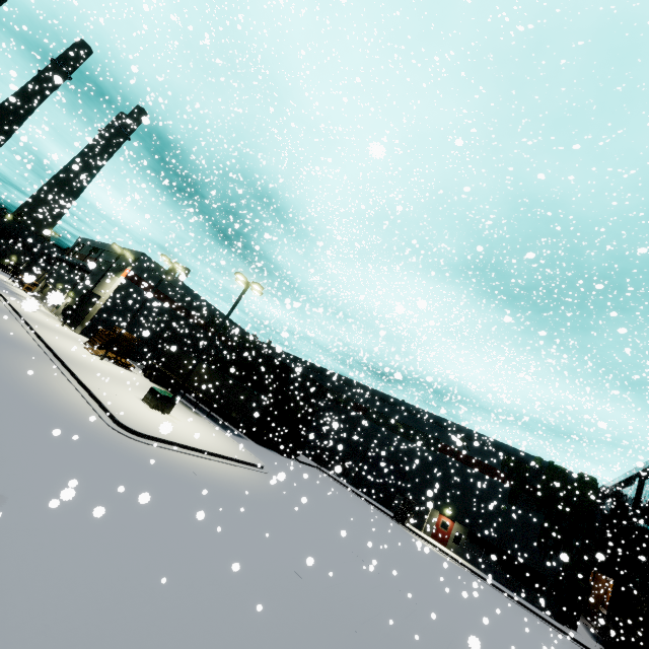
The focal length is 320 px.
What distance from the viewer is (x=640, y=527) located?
2511cm

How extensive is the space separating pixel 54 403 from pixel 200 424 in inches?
440

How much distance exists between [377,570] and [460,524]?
1999 cm

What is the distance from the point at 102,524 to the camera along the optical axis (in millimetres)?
7297

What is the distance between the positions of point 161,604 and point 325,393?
37.6 metres

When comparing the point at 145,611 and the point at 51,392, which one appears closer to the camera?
the point at 145,611

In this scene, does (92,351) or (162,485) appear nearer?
(162,485)

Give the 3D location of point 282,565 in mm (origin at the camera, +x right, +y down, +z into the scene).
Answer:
(-1304, 7462, 10055)

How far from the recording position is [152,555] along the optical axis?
7.22m

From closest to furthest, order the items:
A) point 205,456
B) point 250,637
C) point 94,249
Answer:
point 250,637, point 205,456, point 94,249

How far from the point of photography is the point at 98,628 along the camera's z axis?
4.93 m

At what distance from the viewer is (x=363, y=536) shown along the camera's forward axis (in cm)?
1869

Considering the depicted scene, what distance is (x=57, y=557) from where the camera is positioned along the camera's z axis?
577 centimetres

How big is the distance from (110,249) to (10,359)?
31912mm

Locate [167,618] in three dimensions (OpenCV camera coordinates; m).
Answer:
(-2.80, 5.25, 5.80)

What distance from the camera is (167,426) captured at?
476 centimetres

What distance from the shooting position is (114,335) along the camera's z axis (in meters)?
29.8

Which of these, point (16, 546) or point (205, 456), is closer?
point (16, 546)

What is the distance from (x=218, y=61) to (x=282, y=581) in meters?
13.7

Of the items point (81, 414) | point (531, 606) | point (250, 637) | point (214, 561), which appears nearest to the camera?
point (250, 637)

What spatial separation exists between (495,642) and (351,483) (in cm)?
2305

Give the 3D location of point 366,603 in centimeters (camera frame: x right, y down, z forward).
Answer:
(138, 917, 1066)

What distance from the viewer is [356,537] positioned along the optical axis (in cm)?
1766
